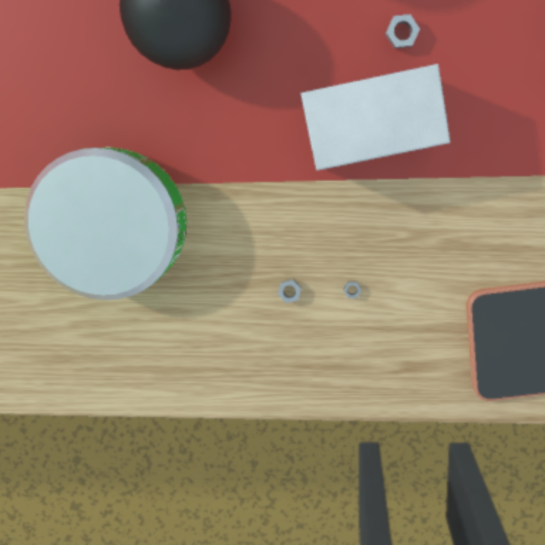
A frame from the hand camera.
Please determine how far apart the can @ column 104, row 222 and the nut @ column 350, row 283 are. [centimeters]
Answer: 14.7 cm
From this vantage point, how far off is the ball @ column 175, row 10? [centimeters]
Answer: 31.3 cm
Estimate how far from the lens the box @ column 376, row 117 is. [centimeters]
Answer: 32.3 cm
The spot at column 3, row 124 — depth? [centimeters]
Answer: 38.7 cm
How far away from the viewer does the can @ column 104, row 222 sit? [centimeters]
Answer: 35.8 cm
Work out how far the nut @ column 350, row 283 is from the camera's viewpoint. [centimeters]
Answer: 38.6 cm
How far is the spot at column 370, row 43 from me, looking through this camera? [centimeters]
Answer: 36.2 cm
Estimate the distance that separates the spot at column 540, row 108 and the spot at column 430, row 254. [centimeters]
Answer: 10.5 cm
